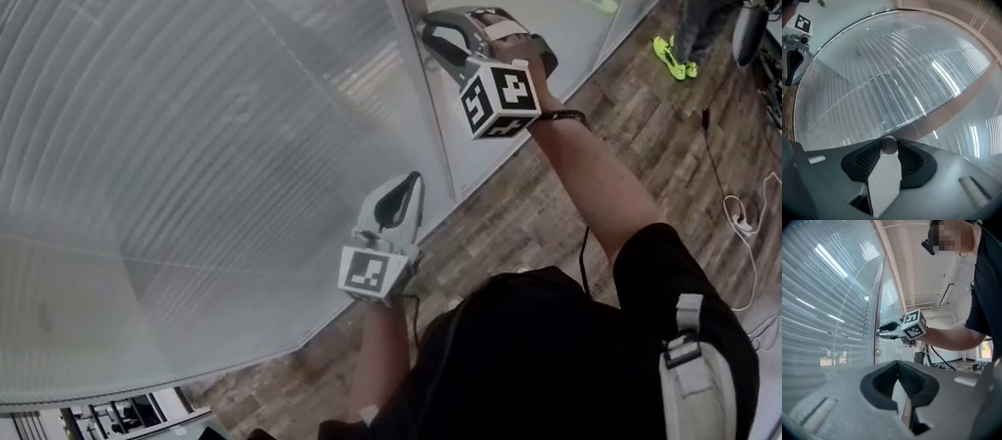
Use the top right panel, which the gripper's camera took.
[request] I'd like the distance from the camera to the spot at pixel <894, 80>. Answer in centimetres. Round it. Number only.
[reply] 16
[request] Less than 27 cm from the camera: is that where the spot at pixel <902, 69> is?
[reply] Yep.
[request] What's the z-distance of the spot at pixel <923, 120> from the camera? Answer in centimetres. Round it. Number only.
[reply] 12
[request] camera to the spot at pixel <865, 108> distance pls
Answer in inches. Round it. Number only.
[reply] 6
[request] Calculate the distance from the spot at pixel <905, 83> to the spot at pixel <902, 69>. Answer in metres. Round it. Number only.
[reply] 0.05
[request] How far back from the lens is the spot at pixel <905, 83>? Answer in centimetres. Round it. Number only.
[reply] 16
